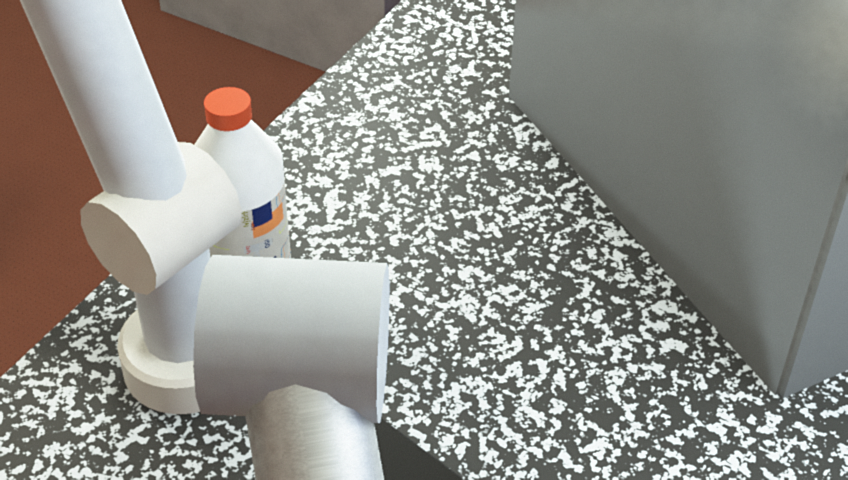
Prompt: whether point 723,243 is farther from the viewer than point 94,267
Response: No

Prompt: whether point 223,371 is farther from the viewer than point 241,193
Response: No

Prompt: whether point 764,474 is farther from the viewer than point 500,45
Response: No

Prompt: Find the depth of point 505,200. I need it in millimeters.
Response: Approx. 1046 millimeters

